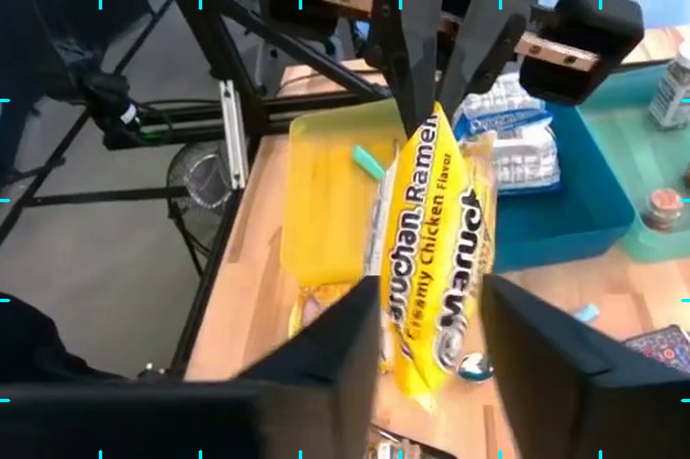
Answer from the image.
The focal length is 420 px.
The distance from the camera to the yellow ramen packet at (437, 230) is 5.3in.
